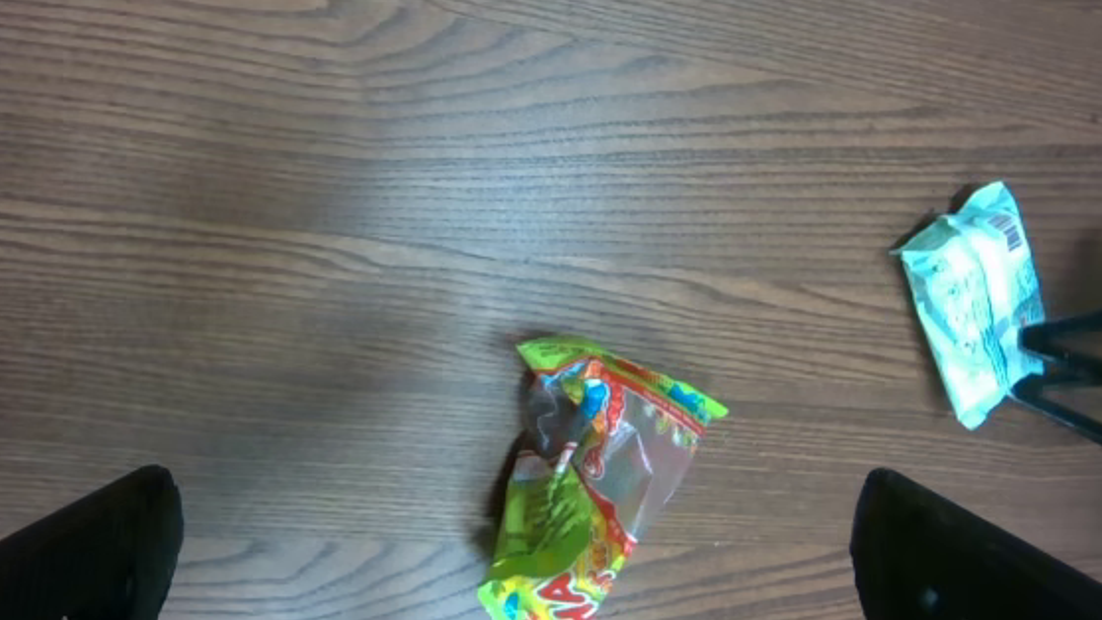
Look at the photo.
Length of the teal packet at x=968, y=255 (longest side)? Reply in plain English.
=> 11.7 centimetres.
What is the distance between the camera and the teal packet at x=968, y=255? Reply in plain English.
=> The camera is 38.4 centimetres from the teal packet at x=968, y=255.
